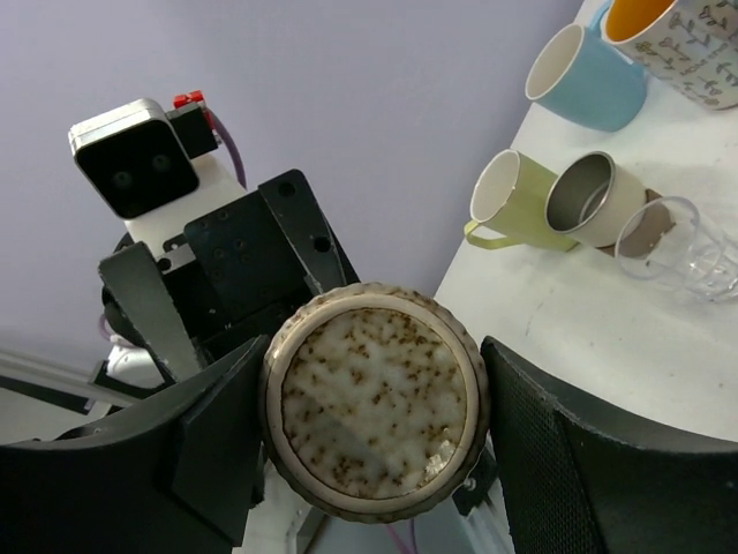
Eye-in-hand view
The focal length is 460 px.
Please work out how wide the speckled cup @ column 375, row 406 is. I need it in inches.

2.3 in

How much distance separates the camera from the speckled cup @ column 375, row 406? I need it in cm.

11.3 cm

